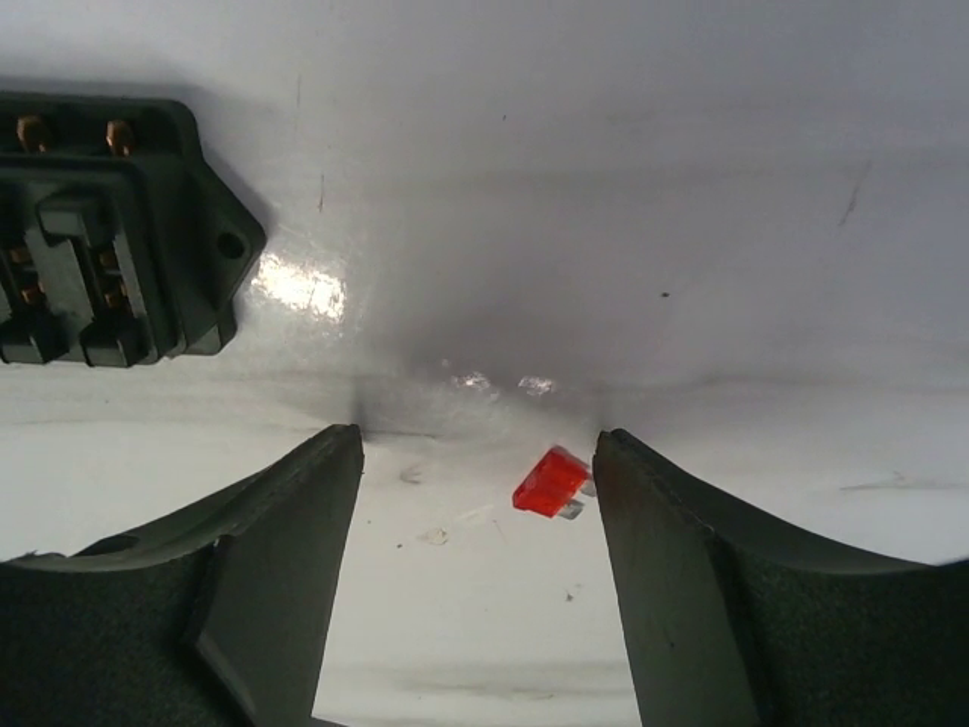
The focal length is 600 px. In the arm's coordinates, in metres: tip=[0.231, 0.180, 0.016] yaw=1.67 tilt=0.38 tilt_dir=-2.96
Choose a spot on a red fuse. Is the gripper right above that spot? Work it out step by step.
Red fuse: pixel (550, 488)
Going straight down, the gripper lands at: (467, 427)
Offset right in the image ≈ 0.022 m
Offset up in the image ≈ -0.019 m
Image right, in the arm's axes = (cos(yaw), sin(yaw)) = (cos(1.67), sin(1.67)) = (-0.099, 0.995)
Image up, in the arm's axes = (-sin(yaw), cos(yaw)) = (-0.995, -0.099)
Move = offset right · image right + offset up · image up = 0.022 · (-0.099, 0.995) + (-0.019) · (-0.995, -0.099) = (0.017, 0.024) m
Target = tip + move = (0.231, 0.180) + (0.017, 0.024) = (0.248, 0.204) m
Distance to move = √(0.017² + 0.024²) = 0.029 m
Lined up (within 0.02 m)? 0.029 ≥ 0.02, so no
